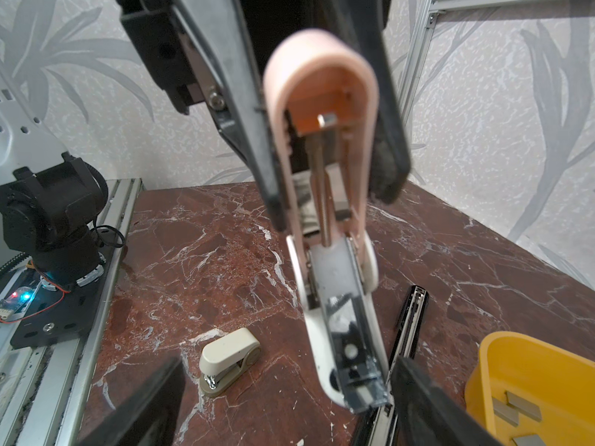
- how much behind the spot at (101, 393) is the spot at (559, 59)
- Depth difference is 23.8 centimeters.
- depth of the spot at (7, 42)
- I'd estimate 41.9 centimeters.
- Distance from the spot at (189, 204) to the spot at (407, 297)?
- Somewhere around 43.6 centimeters.
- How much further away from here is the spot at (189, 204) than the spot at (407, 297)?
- 17.9 centimeters, approximately.
